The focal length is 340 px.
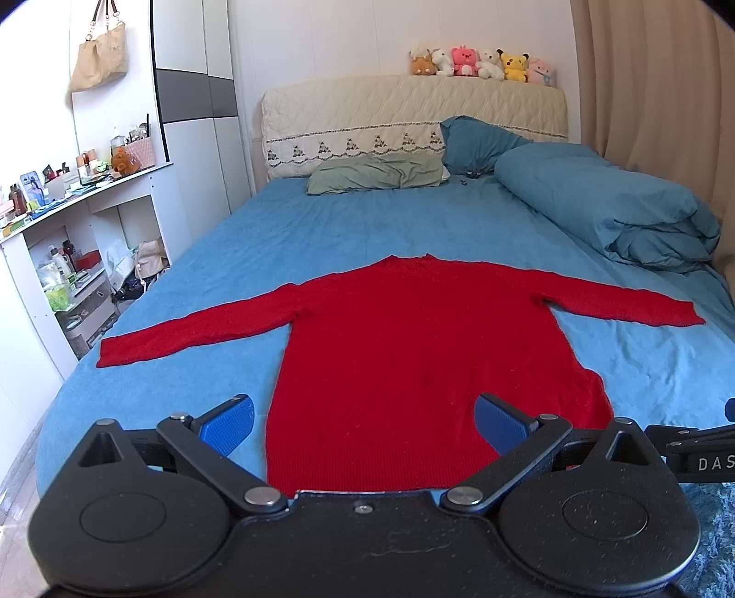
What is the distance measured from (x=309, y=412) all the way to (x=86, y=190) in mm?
1094

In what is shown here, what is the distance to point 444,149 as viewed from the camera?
5.268ft

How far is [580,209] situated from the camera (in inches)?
28.86

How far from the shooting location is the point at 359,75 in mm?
1556

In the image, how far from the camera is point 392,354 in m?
0.467

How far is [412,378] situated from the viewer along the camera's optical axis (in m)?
0.423

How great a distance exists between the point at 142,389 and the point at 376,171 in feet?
4.229

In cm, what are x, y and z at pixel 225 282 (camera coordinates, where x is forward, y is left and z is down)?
(73.2, 30.6, -8.7)

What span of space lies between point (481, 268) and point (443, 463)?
1.571 ft

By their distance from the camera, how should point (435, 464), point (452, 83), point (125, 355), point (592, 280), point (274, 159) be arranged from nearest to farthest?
1. point (435, 464)
2. point (125, 355)
3. point (592, 280)
4. point (452, 83)
5. point (274, 159)

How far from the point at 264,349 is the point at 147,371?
21.1 centimetres

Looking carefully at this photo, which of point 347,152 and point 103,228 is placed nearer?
point 103,228

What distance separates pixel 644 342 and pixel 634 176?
539 millimetres

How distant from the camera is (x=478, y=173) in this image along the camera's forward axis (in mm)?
1494

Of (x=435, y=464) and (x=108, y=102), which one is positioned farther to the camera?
(x=108, y=102)

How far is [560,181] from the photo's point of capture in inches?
33.14

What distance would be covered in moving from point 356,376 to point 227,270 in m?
0.521

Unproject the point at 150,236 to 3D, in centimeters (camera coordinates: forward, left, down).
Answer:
(114.0, 82.7, -33.4)

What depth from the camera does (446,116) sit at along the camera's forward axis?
5.082 feet

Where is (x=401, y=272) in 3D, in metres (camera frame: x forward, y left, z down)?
(0.696, -0.084, -0.099)

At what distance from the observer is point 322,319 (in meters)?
0.560

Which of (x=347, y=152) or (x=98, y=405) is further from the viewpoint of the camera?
(x=347, y=152)

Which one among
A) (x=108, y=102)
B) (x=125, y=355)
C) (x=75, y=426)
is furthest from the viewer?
(x=108, y=102)
